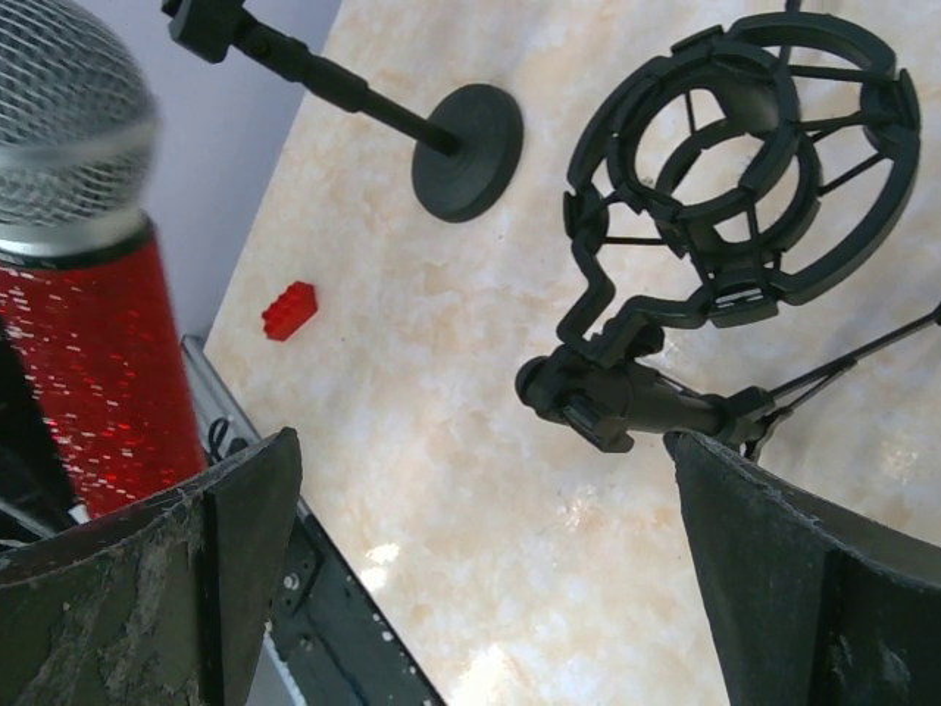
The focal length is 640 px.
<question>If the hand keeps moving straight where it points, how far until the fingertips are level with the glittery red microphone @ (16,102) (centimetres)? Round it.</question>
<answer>Approx. 4 cm.</answer>
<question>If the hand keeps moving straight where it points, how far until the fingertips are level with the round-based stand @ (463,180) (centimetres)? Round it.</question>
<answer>Approx. 34 cm.</answer>
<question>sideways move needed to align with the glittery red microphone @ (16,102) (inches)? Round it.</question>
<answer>About 4 in to the left.</answer>
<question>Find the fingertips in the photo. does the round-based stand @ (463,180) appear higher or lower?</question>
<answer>In the photo, the round-based stand @ (463,180) appears higher than the fingertips.</answer>
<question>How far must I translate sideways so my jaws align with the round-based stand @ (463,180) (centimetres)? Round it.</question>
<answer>Something like 3 cm to the left.</answer>
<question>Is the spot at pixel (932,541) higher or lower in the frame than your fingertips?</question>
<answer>In the frame, the spot at pixel (932,541) appears lower than the fingertips.</answer>
